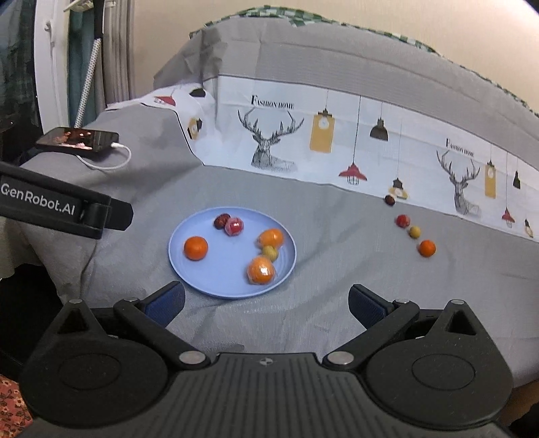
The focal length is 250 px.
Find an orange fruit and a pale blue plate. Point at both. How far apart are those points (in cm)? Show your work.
Orange fruit: at (195, 247), depth ≈ 37.6 cm
Pale blue plate: at (219, 276), depth ≈ 37.0 cm
Gap across the image ≈ 5.8 cm
Depth gap = 37.6 − 37.0 = 0.6 cm
Straight-line distance = √(gap across the image² + depth gap²) = √(5.8² + 0.6²) = 5.8 cm
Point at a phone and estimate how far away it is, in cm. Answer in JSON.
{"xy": [88, 143], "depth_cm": 32.7}
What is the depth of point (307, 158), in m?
0.686
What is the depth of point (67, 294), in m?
0.257
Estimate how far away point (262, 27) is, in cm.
61.2
